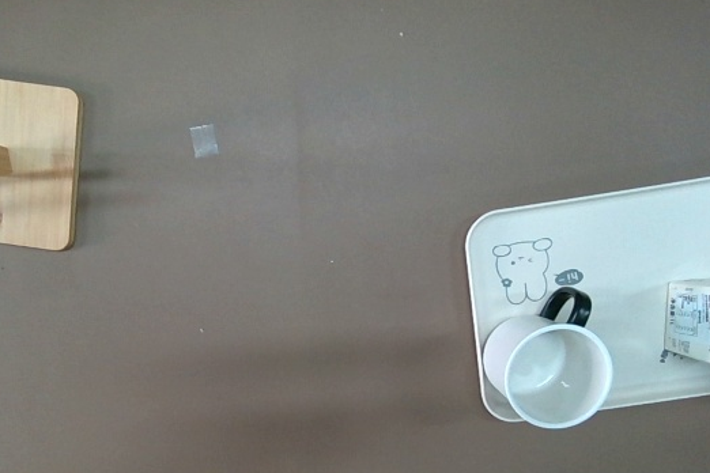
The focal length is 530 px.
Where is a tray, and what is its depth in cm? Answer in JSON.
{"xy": [620, 243], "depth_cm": 52.4}
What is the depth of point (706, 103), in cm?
50.3
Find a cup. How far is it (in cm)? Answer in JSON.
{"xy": [551, 366], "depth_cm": 54.4}
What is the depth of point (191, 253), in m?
0.540
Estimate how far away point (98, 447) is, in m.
0.575
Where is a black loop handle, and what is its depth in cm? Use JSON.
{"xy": [581, 311], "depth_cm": 47.2}
